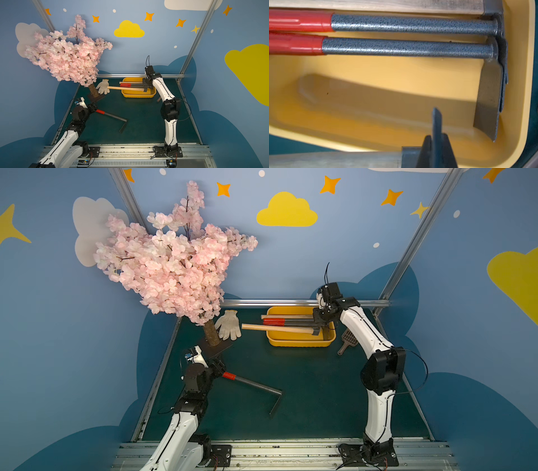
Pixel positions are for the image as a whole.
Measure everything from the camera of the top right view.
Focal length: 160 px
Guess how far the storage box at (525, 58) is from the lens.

I'd say 17.7 cm.

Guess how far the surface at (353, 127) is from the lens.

I'd say 26.2 cm.

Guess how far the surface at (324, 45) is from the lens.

I'd say 22.0 cm.

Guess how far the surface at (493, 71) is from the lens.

I'd say 20.6 cm.

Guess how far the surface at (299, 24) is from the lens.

I'd say 22.0 cm.

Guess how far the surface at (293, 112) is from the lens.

I'd say 27.4 cm.

